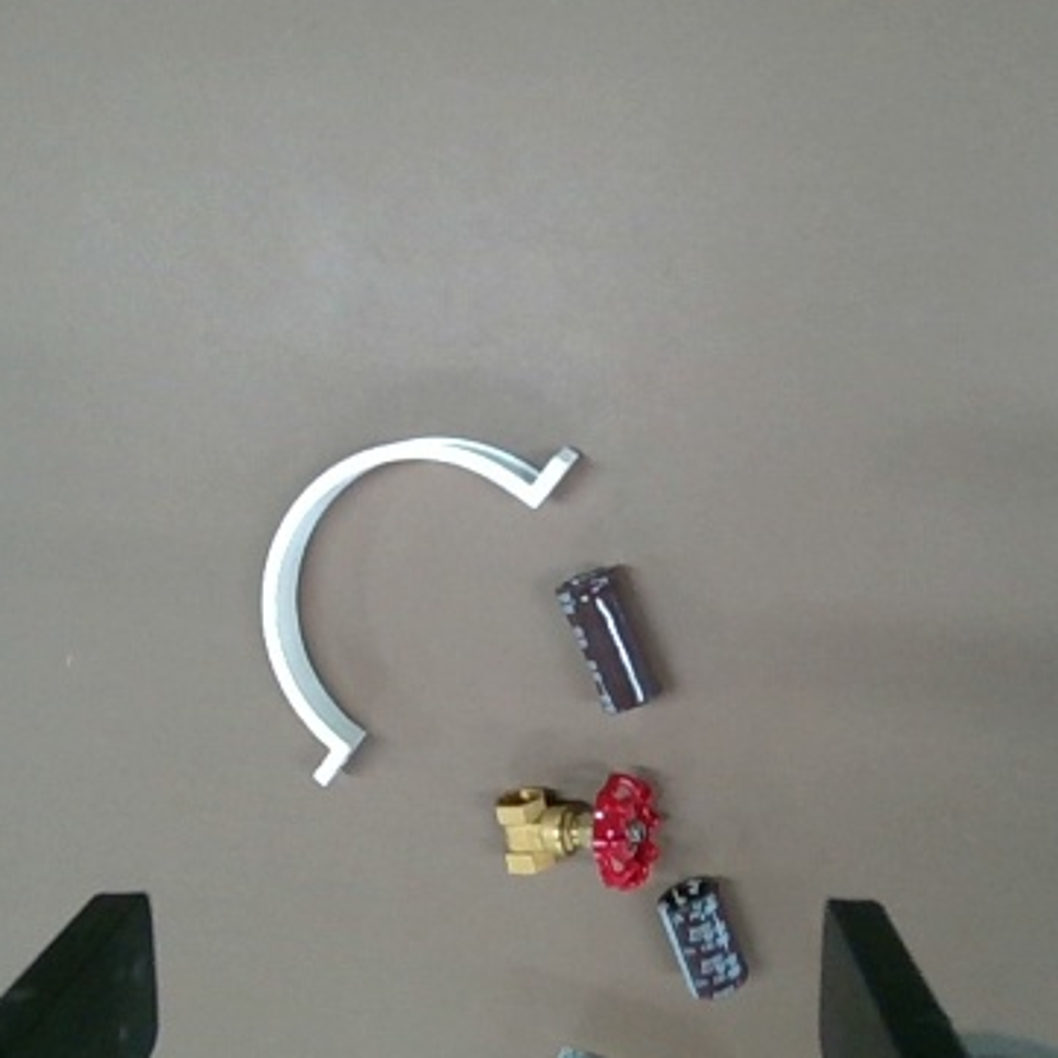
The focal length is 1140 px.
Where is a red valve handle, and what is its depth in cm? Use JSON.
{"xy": [623, 805], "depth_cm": 50.4}
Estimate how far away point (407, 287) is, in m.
0.53
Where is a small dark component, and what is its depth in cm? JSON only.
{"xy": [591, 594], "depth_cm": 50.7}
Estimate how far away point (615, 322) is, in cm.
50.9
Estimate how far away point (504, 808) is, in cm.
53.0
